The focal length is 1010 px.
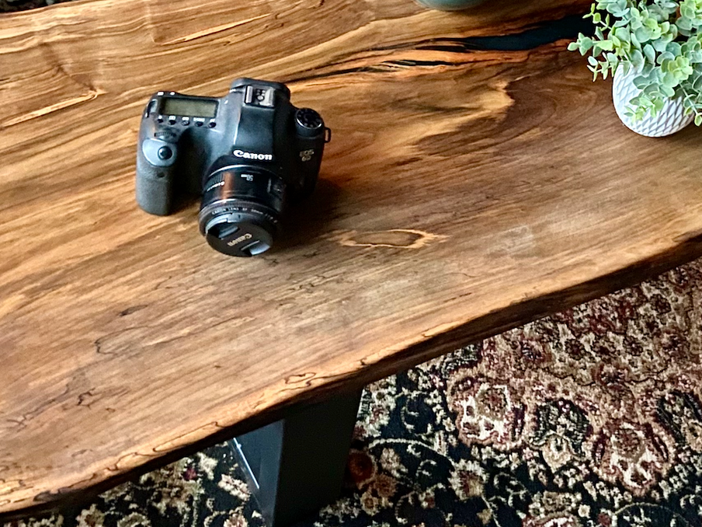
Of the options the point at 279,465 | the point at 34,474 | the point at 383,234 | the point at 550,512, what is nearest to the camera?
the point at 34,474

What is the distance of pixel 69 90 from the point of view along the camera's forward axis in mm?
1051

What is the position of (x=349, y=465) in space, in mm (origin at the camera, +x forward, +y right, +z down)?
(1428, 1, 281)

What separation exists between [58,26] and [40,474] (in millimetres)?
490

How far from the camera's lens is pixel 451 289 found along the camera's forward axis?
37.4 inches

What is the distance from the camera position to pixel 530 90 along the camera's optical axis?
1.11 meters

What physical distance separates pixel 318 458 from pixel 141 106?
0.45 m

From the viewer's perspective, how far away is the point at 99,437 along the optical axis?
85 centimetres

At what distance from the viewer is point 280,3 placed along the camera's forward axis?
45.2 inches

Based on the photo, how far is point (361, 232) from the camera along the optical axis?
982mm

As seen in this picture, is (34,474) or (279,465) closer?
(34,474)

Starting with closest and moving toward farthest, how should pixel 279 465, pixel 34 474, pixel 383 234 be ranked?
pixel 34 474 < pixel 383 234 < pixel 279 465

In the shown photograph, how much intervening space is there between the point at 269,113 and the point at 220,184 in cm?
7

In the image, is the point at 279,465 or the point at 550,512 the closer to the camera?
the point at 279,465

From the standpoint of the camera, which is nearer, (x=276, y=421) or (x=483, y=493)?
(x=276, y=421)

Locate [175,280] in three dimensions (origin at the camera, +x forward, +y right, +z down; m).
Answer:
(0.94, -0.15, 0.02)

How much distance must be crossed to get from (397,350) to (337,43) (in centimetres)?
39

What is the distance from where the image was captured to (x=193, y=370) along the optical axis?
894 mm

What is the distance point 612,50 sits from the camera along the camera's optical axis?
3.31 feet

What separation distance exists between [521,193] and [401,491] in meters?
0.56

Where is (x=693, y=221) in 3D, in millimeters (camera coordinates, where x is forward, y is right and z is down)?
(1013, 355, -44)

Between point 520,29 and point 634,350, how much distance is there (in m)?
0.61

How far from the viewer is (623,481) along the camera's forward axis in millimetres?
1436
